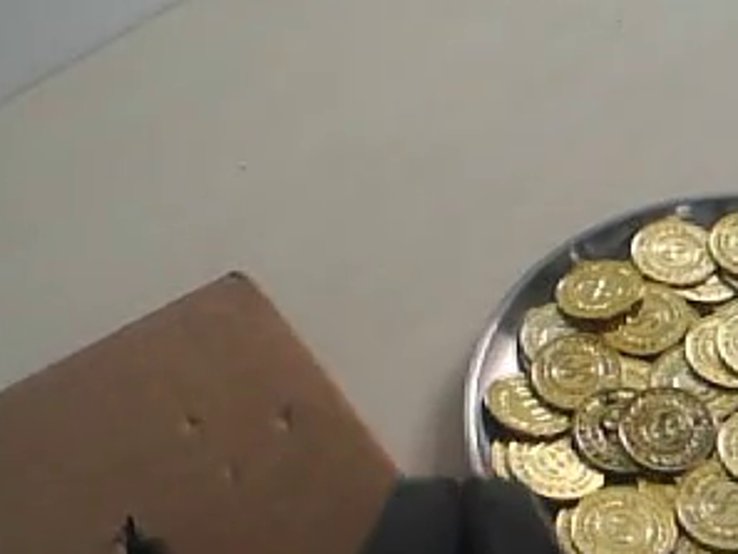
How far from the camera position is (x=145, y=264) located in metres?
0.561

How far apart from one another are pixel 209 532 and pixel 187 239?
26.9cm

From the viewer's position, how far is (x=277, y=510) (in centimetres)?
31.6

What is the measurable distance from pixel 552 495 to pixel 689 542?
0.157 feet

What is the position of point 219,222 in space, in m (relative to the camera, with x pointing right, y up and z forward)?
(-0.069, 0.025, 0.572)

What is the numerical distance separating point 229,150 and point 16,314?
12.9 centimetres

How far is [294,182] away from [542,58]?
0.143 metres

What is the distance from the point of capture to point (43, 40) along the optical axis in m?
0.680

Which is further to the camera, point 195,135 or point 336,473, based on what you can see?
point 195,135

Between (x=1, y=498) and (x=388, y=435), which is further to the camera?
(x=388, y=435)

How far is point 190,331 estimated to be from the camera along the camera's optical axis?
0.369 meters

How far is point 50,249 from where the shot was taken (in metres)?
0.582

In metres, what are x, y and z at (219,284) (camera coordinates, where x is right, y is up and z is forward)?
(-0.046, -0.002, 0.381)

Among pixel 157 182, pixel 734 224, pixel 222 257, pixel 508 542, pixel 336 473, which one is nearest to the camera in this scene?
pixel 508 542

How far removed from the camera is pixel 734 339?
45.0 cm

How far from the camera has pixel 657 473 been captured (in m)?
0.418

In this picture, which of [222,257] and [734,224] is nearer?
[734,224]

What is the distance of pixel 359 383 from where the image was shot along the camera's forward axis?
0.485 m

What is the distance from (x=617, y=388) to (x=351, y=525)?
16.8cm

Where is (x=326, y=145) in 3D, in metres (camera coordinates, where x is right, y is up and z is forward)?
(-0.021, 0.064, 0.598)

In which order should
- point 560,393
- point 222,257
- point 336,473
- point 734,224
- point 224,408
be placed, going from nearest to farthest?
point 336,473
point 224,408
point 560,393
point 734,224
point 222,257

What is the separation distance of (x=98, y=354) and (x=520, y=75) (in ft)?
1.008

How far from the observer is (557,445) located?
0.434 m
